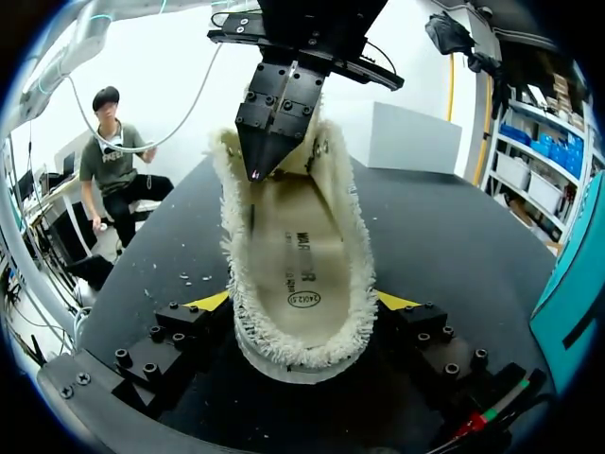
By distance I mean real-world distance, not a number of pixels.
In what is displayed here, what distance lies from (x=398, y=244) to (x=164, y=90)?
1846mm

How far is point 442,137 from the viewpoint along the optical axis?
1.222 feet

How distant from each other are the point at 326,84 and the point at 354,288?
1.589m

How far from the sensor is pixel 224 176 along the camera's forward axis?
0.101 metres

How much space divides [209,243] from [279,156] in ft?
0.360

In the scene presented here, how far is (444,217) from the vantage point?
23.1cm

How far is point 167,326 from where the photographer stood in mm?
62

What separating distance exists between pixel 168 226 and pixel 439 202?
0.384 m

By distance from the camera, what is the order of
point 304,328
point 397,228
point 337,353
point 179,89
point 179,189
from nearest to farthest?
1. point 337,353
2. point 304,328
3. point 397,228
4. point 179,189
5. point 179,89

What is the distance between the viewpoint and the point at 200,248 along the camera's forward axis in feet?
0.550

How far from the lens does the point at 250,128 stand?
112 mm

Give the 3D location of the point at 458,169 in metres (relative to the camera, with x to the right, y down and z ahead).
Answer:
(1.657, -0.592, 1.634)

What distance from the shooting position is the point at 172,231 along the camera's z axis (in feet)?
0.617

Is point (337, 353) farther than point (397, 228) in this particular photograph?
No

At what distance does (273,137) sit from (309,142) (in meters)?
0.044

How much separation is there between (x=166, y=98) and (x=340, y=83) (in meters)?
1.391

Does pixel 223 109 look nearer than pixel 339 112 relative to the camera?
No

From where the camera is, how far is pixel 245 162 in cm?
12.1

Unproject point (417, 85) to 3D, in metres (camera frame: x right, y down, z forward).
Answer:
(0.975, -1.201, 1.213)

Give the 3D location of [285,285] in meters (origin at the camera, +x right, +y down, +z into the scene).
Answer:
(-0.011, 0.035, 0.113)

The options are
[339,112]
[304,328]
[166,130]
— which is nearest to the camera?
[304,328]

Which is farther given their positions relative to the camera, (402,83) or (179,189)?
(179,189)

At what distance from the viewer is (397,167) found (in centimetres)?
40.4
